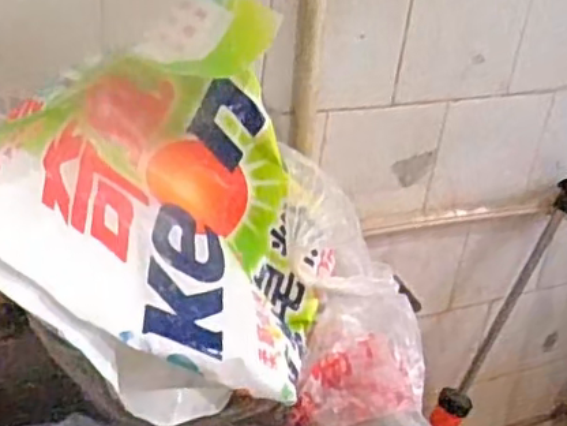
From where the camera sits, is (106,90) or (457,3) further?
(457,3)

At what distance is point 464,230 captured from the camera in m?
0.88

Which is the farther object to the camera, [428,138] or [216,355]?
[428,138]

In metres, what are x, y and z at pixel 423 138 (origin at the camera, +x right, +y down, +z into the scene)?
(0.148, -0.079, 0.806)

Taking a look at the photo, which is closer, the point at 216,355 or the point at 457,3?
the point at 216,355

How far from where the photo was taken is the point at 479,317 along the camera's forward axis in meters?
0.98

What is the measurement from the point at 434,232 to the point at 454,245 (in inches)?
1.77

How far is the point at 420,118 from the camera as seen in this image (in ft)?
2.60

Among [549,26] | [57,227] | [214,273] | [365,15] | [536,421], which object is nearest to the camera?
[57,227]

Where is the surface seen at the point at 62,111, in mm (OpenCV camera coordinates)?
(-152, -69, 515)

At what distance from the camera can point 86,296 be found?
0.50m

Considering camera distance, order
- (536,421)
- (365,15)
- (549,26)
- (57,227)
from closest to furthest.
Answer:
(57,227), (365,15), (549,26), (536,421)

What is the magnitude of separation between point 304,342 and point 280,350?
5.6 cm

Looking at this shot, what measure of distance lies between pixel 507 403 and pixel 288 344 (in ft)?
2.20

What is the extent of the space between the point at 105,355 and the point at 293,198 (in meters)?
0.20

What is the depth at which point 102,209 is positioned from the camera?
530 millimetres

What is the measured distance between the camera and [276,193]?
60.9 cm

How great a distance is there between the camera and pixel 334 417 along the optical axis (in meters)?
0.55

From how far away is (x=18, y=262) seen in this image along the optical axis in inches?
18.48

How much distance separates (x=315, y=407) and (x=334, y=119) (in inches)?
11.91

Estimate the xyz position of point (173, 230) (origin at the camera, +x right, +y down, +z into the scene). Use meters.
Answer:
(-0.082, 0.013, 0.563)

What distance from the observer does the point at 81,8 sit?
0.60 m

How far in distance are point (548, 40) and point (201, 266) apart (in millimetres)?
472
